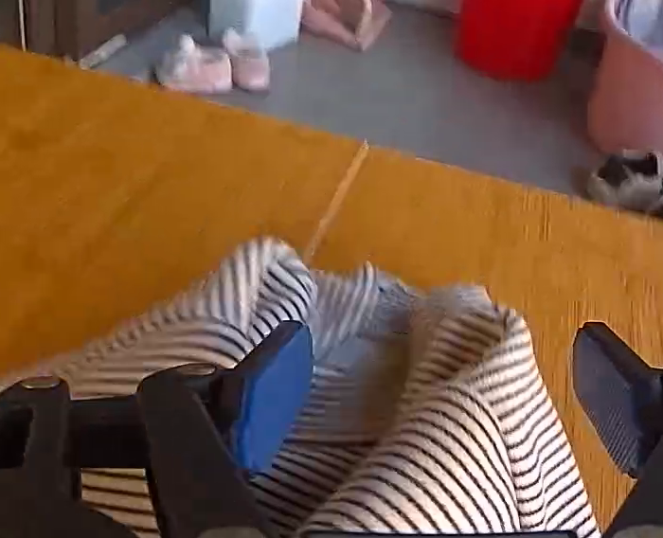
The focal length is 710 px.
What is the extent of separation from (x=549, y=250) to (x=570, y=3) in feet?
4.594

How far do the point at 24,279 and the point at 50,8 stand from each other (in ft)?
3.810

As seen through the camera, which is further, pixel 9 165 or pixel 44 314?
pixel 9 165

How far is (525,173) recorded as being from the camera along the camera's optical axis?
4.386 ft

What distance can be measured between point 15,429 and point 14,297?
200mm

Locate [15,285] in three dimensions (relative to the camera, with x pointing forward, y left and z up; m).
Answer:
(0.269, 0.130, -0.010)

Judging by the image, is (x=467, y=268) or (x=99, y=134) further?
(x=99, y=134)

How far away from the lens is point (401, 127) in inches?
55.29

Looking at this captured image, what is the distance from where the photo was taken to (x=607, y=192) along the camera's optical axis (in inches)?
49.06

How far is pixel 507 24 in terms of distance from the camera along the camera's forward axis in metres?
1.543

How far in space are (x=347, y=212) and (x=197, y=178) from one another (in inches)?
2.93

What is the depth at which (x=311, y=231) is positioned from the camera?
12.39 inches

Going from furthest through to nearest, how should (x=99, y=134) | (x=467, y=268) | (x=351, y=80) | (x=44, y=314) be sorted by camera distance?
(x=351, y=80), (x=99, y=134), (x=467, y=268), (x=44, y=314)

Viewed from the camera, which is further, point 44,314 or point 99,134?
point 99,134

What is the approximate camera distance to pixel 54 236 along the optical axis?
0.961ft

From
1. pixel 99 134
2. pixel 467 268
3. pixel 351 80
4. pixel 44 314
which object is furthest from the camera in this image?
pixel 351 80

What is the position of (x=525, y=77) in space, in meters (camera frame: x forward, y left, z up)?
(1.646, -0.475, 0.471)

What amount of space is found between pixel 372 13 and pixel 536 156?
24.14 inches

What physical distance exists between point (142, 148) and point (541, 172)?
1128mm

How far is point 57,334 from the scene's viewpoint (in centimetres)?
25.4

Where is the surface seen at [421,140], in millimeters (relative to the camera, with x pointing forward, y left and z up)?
(1381, -179, 256)

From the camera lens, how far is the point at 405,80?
5.112 ft

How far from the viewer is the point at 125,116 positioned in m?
0.367
